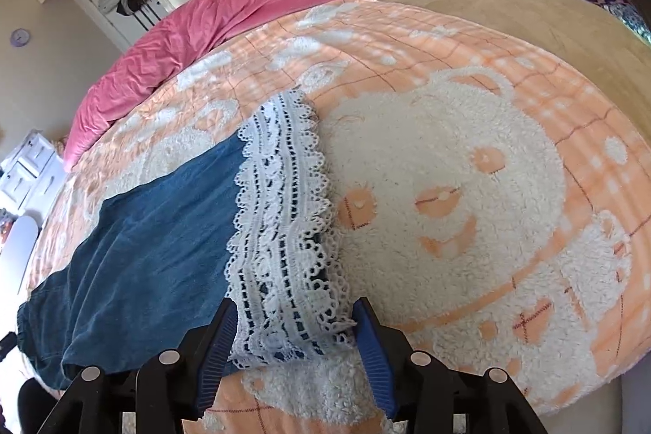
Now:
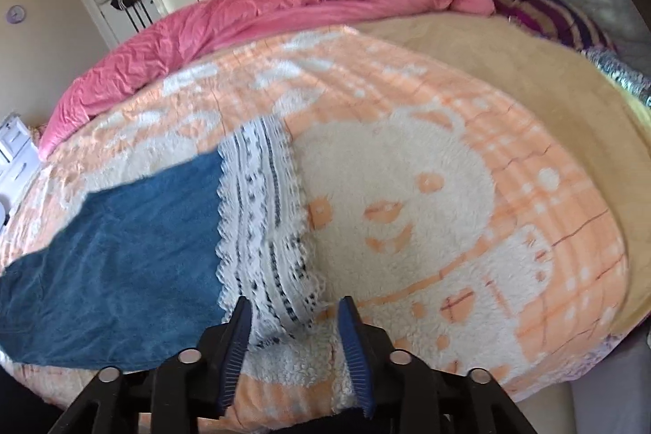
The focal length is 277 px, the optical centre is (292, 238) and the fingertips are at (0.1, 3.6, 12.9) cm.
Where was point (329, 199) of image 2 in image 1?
[369, 189]
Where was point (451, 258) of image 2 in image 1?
[524, 260]
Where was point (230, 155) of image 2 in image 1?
[251, 138]
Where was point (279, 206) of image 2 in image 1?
[296, 194]
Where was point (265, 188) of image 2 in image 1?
[283, 172]
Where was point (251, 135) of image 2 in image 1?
[271, 113]
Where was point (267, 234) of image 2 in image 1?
[280, 229]
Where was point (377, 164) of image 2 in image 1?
[422, 141]
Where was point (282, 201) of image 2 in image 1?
[300, 187]
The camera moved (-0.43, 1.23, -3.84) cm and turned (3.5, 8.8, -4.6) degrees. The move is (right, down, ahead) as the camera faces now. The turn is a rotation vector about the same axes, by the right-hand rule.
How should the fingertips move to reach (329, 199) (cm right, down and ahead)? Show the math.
In image 1: (369, 189)
Lens distortion: too large to triangulate
Depth ≈ 20.2 cm
Right of the camera = (x - centre x) * depth / focal length = (329 - 292) * 20.2 / 277 = 2.7 cm
Down from the camera = (y - centre y) * depth / focal length = (199 - 238) * 20.2 / 277 = -2.8 cm
From the fingertips = (right, down, depth) - fingertips = (2.7, -2.8, 20.2) - (0.1, 3.6, 12.9) = (2.6, -6.4, 7.3) cm
Between the fingers? no
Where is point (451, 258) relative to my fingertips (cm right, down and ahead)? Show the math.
In image 1: (524, 260)
Lens distortion: too large to triangulate
Depth ≈ 15.2 cm
Right of the camera ≈ 9.9 cm
Down from the camera ≈ 1.2 cm
From the fingertips = (right, down, depth) - fingertips = (9.9, 1.2, 15.2) - (0.1, 3.6, 12.9) = (9.8, -2.4, 2.3) cm
Between the fingers? no
